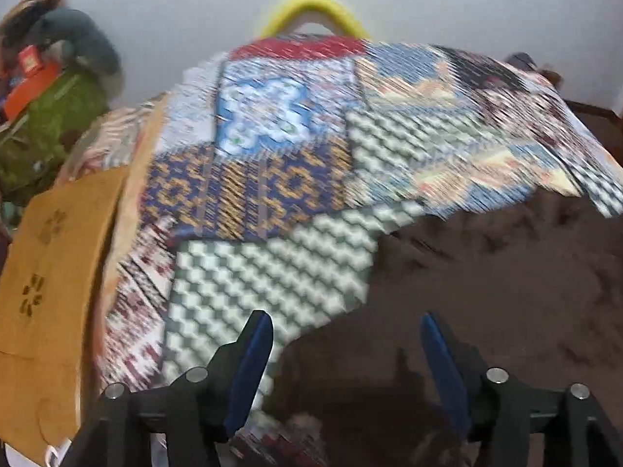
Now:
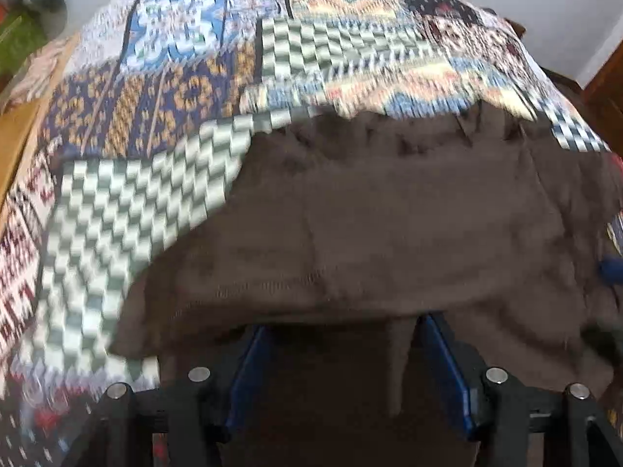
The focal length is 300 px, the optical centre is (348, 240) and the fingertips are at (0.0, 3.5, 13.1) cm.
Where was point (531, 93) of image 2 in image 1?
[575, 163]
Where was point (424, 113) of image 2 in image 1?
[497, 203]
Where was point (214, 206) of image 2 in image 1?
[348, 291]
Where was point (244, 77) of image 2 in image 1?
[341, 170]
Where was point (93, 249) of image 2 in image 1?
[222, 319]
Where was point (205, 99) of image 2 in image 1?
[309, 188]
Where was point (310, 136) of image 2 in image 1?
[422, 239]
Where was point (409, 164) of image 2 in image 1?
[495, 258]
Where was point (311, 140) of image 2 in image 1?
[423, 242]
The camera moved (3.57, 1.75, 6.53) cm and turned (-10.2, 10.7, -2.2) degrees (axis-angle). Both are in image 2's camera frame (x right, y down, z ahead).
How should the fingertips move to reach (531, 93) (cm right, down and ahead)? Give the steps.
Same point in image 1: (575, 163)
Lens distortion: too large to triangulate
Estimated depth: about 22.6 cm
Right of the camera: about 17.9 cm
Down from the camera: about -14.4 cm
Offset = (right, down, depth) - fingertips = (17.9, -14.4, 22.6) - (0.0, 3.5, 13.1) = (17.9, -17.9, 9.5) cm
Between the fingers? no
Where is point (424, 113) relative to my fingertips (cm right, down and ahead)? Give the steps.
Same point in image 1: (497, 203)
Lens distortion: too large to triangulate
Estimated depth: about 21.5 cm
Right of the camera: about 6.0 cm
Down from the camera: about -10.0 cm
Offset = (right, down, depth) - fingertips = (6.0, -10.0, 21.5) - (0.0, 3.5, 13.1) = (6.0, -13.5, 8.4) cm
Between the fingers? no
